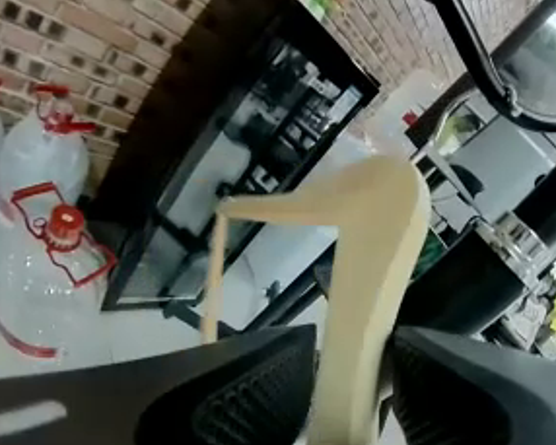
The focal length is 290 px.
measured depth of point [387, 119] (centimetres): 107.6
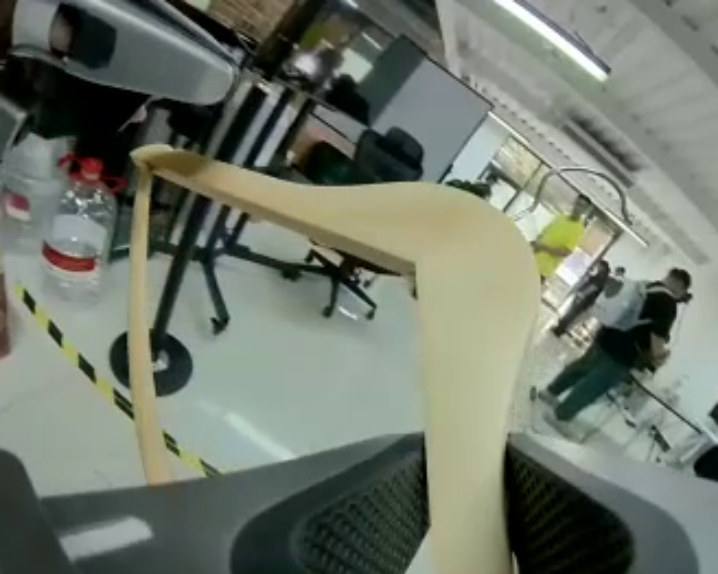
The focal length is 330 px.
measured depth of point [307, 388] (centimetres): 130.0
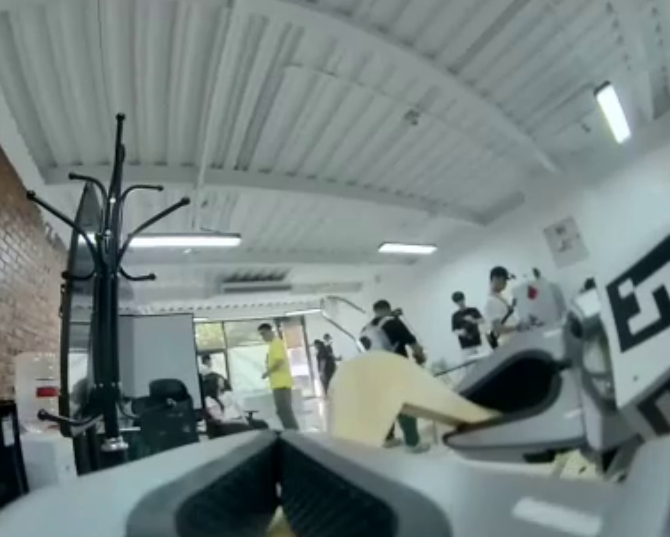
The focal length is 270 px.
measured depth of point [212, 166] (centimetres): 198.0
